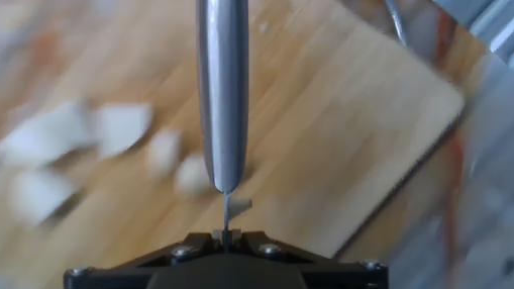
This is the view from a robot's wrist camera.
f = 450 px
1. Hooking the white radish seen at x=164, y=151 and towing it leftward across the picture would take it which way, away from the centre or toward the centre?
away from the centre
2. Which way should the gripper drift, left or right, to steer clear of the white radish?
right
